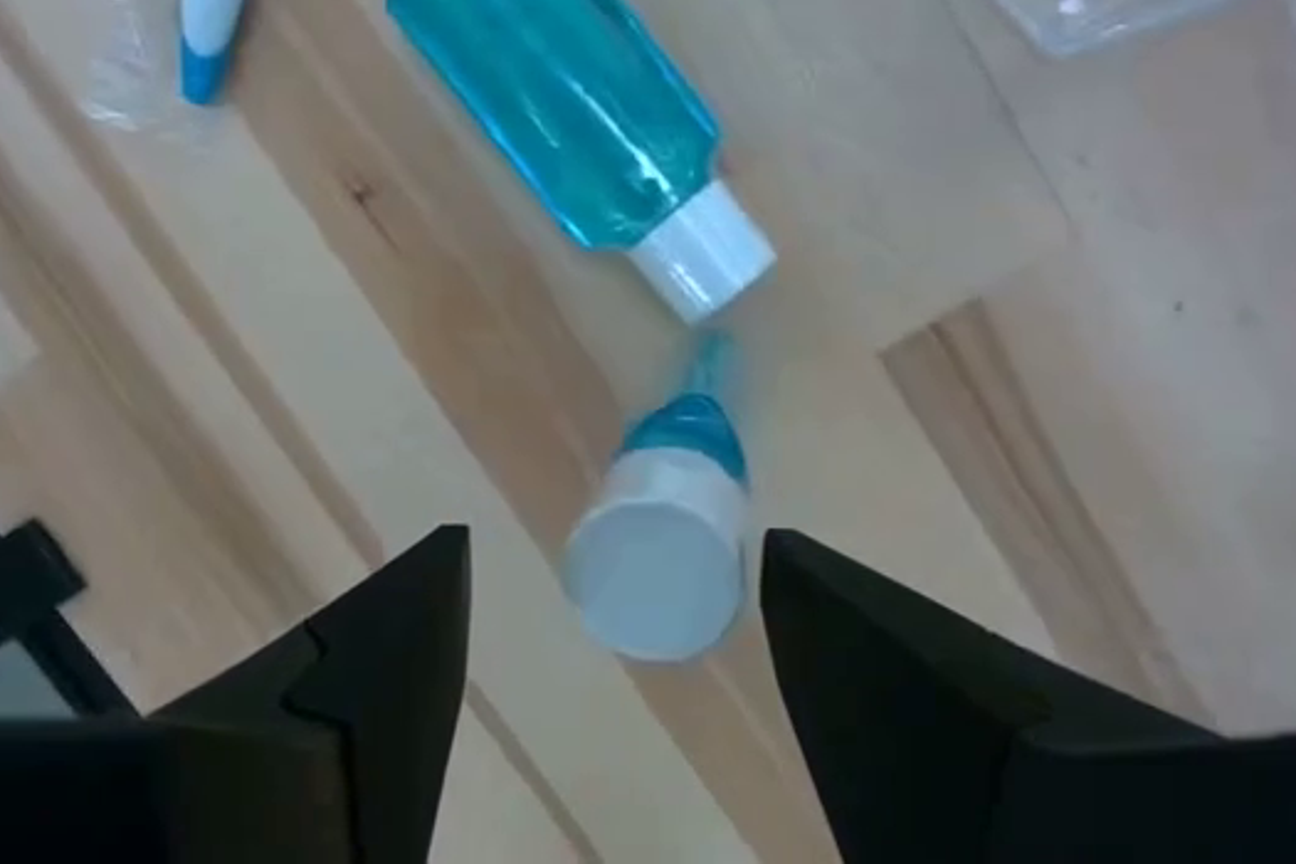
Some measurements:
Operator: For a 4 cm opening, is the white cap at x=702, y=255 narrow enough?
(1) No
(2) Yes
Robot: (2)
Operator: Quick one: depth of the blue bottle at x=576, y=95?
(1) 9.4 cm
(2) 15.0 cm
(3) 5.9 cm
Robot: (2)
